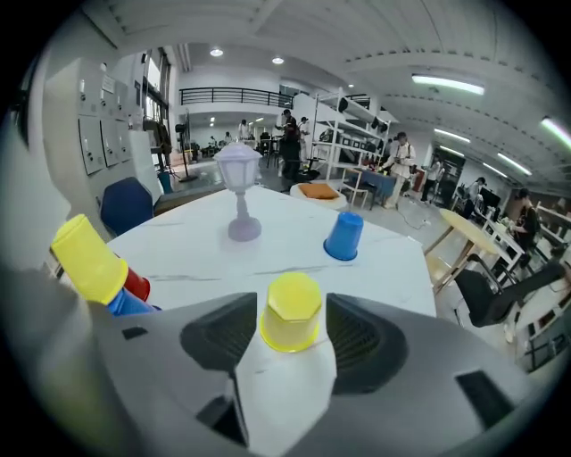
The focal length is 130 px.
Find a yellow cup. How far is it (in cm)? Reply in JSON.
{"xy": [288, 321], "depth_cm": 10.6}
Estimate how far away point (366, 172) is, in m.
2.122
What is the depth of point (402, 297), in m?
0.177
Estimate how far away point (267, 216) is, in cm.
36.5
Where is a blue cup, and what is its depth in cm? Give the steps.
Location: (342, 243)
Edges: (331, 233), (358, 239)
Span in pixels = √((358 - 331)² + (239 - 233)²) = 28 px
Physical span ≈ 5.1 cm
Distance from the camera = focal length × physical span / span in pixels = 130 × 5.1 / 28 = 23.7 cm
